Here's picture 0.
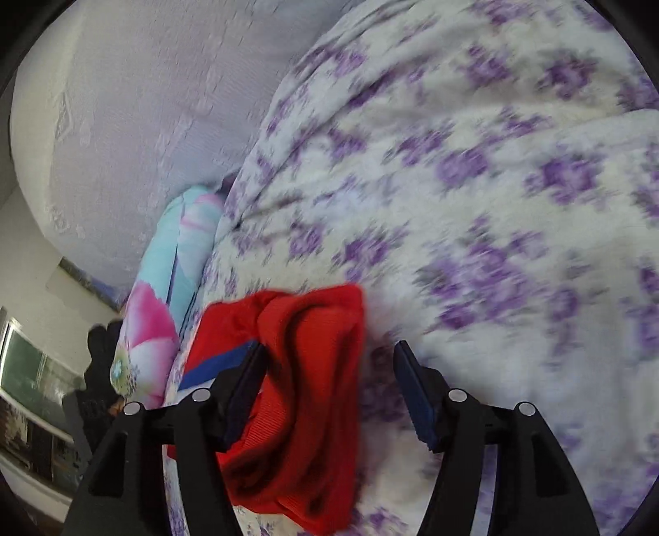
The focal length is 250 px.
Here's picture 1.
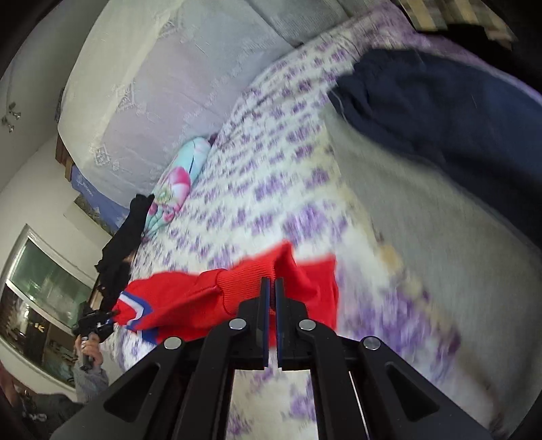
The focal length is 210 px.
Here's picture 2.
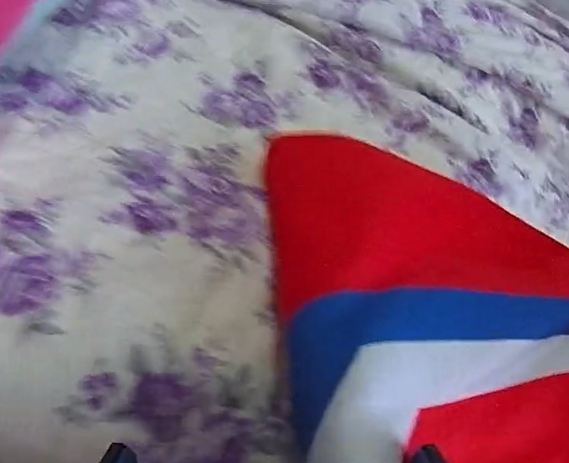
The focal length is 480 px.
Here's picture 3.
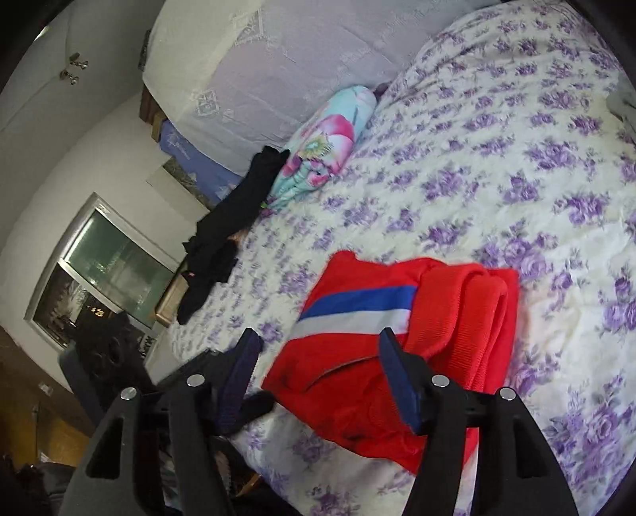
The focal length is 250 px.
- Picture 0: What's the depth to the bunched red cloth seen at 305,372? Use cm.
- Roughly 11.3 centimeters from the viewpoint.
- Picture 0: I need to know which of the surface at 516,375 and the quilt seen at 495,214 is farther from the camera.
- My answer is the quilt seen at 495,214.
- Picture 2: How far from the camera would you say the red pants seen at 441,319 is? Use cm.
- About 14.9 centimeters.
